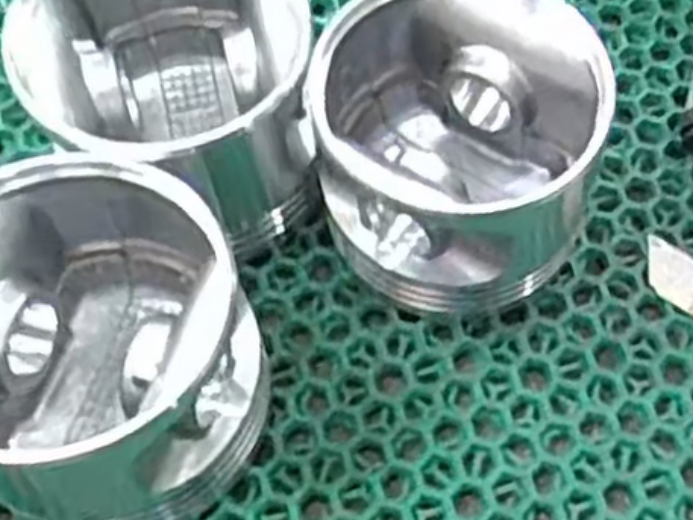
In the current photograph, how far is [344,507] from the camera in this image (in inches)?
11.09

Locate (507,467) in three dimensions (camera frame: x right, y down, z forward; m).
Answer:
(0.046, 0.060, 0.284)

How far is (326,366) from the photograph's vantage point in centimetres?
30.3

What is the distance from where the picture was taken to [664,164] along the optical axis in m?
0.33

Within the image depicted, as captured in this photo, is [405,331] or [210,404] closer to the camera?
[210,404]

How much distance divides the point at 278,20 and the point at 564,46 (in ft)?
0.27

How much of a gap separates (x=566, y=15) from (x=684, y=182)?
8.4 centimetres

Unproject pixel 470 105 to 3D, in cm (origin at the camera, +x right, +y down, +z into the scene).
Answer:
(3.8, -4.7, 30.2)

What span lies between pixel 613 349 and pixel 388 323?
0.228 feet

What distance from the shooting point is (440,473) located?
0.938 feet

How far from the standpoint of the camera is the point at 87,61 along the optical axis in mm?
292

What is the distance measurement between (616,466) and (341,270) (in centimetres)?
10.3

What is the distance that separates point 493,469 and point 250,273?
97 mm

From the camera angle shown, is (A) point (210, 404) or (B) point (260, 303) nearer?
(A) point (210, 404)

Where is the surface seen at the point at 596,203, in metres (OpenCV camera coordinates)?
(0.083, -0.019, 0.324)

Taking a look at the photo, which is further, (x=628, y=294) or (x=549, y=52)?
(x=628, y=294)

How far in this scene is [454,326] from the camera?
12.02 inches

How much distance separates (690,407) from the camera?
0.29m

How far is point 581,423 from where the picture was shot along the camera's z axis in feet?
0.94

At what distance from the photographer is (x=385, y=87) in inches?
12.36

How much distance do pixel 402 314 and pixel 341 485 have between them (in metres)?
0.06
